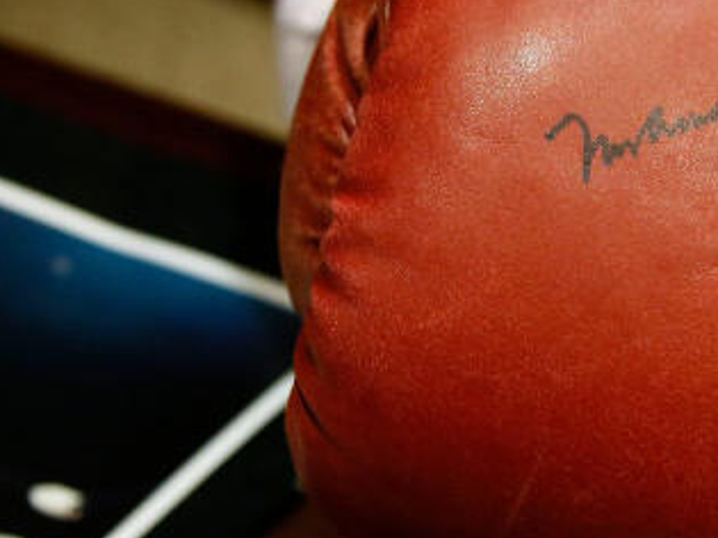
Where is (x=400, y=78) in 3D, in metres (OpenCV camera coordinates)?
(0.01, -0.05, 0.42)

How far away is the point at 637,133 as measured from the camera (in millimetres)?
394

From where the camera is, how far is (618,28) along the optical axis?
0.40m

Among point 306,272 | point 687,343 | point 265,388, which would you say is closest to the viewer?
point 687,343

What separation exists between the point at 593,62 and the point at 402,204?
62 millimetres

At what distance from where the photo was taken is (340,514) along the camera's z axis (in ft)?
1.47

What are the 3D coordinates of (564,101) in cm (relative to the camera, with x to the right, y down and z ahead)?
(5, -4, 40)

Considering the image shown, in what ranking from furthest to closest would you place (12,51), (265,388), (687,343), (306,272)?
(12,51)
(265,388)
(306,272)
(687,343)

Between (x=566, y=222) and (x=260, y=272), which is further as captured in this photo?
(x=260, y=272)

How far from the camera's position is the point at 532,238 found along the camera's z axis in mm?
396

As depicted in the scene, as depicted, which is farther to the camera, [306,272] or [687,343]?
[306,272]

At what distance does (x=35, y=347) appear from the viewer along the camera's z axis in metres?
0.67

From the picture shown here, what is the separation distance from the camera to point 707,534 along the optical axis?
40cm

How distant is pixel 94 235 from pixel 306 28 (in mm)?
131

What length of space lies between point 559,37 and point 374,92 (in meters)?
0.05

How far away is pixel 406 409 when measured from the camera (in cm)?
41

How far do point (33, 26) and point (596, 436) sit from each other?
138cm

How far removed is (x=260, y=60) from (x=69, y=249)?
3.18 ft

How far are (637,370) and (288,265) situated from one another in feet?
0.42

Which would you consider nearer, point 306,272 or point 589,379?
point 589,379

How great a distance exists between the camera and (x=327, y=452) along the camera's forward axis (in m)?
0.43

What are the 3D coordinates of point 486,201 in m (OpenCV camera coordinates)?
(0.03, -0.02, 0.40)

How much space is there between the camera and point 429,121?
41 centimetres
